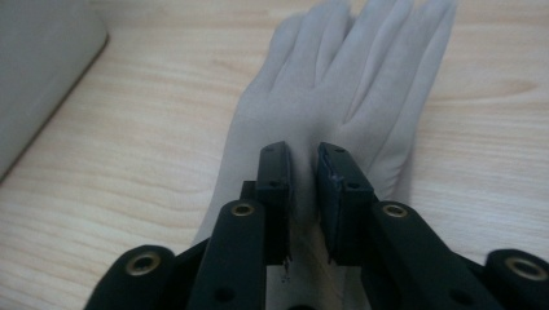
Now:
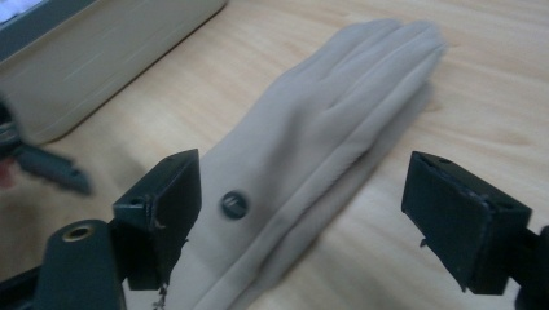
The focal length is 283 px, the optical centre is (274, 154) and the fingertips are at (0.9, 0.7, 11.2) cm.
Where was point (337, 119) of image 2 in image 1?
[363, 134]
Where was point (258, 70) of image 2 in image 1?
[193, 105]
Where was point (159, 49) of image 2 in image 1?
[34, 120]
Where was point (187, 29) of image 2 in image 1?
[65, 82]
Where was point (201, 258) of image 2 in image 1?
out of view
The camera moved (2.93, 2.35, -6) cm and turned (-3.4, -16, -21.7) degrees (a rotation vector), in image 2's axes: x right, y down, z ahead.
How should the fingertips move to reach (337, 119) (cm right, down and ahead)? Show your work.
Match in image 1: (363, 134)
Lens distortion: small
Without the rotation = (363, 134) rotated by (3.4, 16, 21.7) degrees = (464, 169)
Disparity in x = 464 - 337 = 127 px
Pixels from centre = 464 - 274 = 190 px
Depth = (focal length · move right - pixels from centre · move ahead) / disparity = (283 · 2.93 - 190 · (-6)) / 127 = (829.19 - (-1140)) / 127 = 1969.19 / 127 = 15.5 cm
Right of the camera = (x - centre x) · depth / focal length = (337 - 274) · 15.5 / 283 = 3.5 cm
Down from the camera = (y - centre y) · depth / focal length = (119 - 154) · 15.5 / 283 = -1.9 cm
From the fingertips = (right, down, depth) - fingertips = (3.5, -1.9, 15.5) - (0.9, 0.7, 11.2) = (2.6, -2.6, 4.3) cm
Between the fingers? no
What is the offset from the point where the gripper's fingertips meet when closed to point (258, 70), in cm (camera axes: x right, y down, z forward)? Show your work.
Match in image 1: (193, 105)
Lens distortion: small
Without the rotation = (193, 105) rotated by (3.4, 16, 21.7) degrees = (298, 78)
Disparity in x = 298 - 258 = 40 px
Pixels from centre = 298 - 274 = 24 px
Depth = (focal length · move right - pixels from centre · move ahead) / disparity = (283 · 2.93 - 24 · (-6)) / 40 = (829.19 - (-144)) / 40 = 973.19 / 40 = 24.3 cm
Right of the camera = (x - centre x) · depth / focal length = (258 - 274) · 24.3 / 283 = -1.4 cm
Down from the camera = (y - centre y) · depth / focal length = (70 - 154) · 24.3 / 283 = -7.2 cm
From the fingertips = (right, down, depth) - fingertips = (-1.4, -7.2, 24.3) - (0.9, 0.7, 11.2) = (-2.3, -7.9, 13.1) cm
Between the fingers? no
